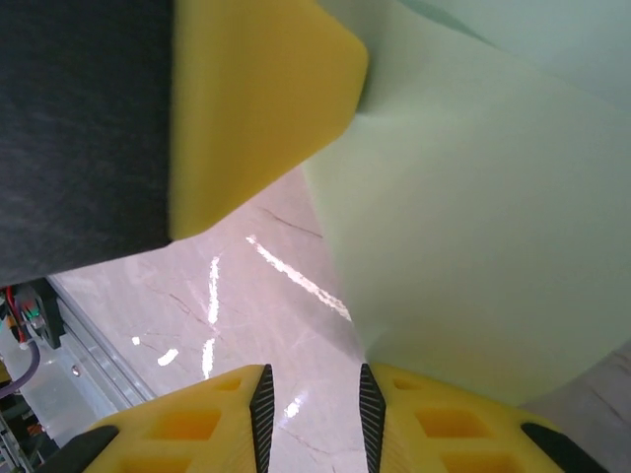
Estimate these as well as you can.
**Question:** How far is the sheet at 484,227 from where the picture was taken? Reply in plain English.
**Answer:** I'd estimate 2.6 in.

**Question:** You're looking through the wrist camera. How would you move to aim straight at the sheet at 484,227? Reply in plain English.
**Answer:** Jog 1.1 in right and 1.8 in up.

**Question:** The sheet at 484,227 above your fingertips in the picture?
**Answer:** Yes.

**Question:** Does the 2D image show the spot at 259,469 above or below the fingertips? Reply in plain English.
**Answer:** In the 2D image, the spot at 259,469 is below the fingertips.

